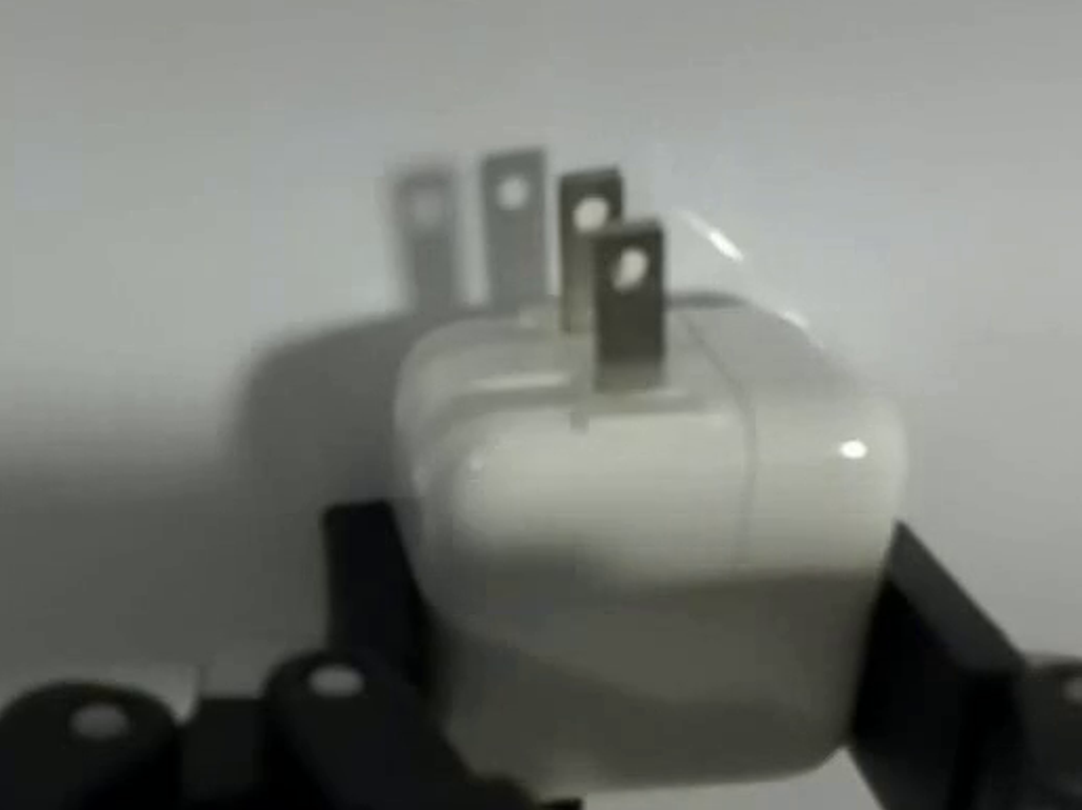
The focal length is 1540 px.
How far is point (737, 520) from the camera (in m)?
0.14
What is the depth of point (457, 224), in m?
0.16
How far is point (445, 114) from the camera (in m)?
0.15
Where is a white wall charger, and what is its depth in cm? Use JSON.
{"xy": [647, 447], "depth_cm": 13.9}
